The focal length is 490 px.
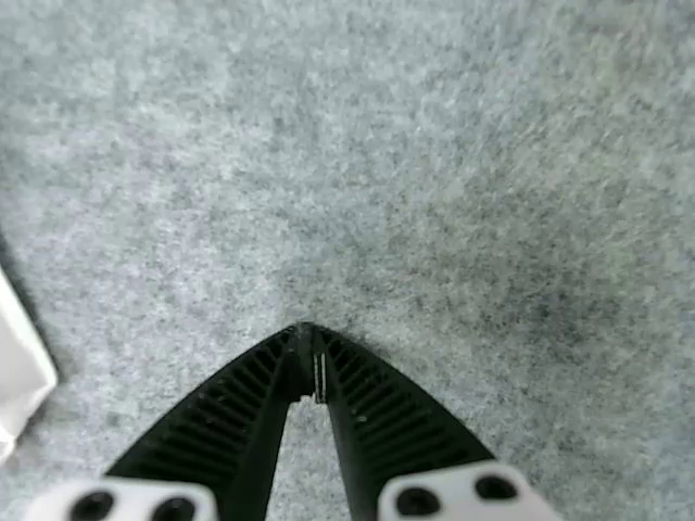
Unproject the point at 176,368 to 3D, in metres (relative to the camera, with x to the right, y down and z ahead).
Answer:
(-0.038, 0.027, 0.118)

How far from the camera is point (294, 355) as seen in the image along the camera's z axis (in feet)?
0.356

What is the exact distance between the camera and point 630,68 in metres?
0.096

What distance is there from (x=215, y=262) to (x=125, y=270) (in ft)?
0.067

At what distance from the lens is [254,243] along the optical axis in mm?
108

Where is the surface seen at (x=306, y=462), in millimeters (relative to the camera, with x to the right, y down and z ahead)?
(-7, 53, 127)

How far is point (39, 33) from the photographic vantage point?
0.312ft

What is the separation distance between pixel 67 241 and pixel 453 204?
8.4cm

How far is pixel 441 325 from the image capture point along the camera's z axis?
4.50 inches

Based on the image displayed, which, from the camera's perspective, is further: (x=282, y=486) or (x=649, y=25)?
(x=282, y=486)

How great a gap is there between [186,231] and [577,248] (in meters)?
0.085

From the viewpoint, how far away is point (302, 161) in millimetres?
102

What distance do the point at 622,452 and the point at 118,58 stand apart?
0.147 m

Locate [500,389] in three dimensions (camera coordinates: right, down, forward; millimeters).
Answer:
(40, 32, 119)

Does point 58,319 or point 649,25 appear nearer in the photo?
point 649,25

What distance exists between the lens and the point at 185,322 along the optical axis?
114 mm

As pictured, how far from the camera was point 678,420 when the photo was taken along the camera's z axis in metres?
0.122

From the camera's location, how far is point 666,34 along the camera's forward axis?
94mm

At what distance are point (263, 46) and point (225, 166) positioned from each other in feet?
0.081

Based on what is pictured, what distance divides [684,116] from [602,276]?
0.036 metres

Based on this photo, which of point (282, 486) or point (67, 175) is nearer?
point (67, 175)
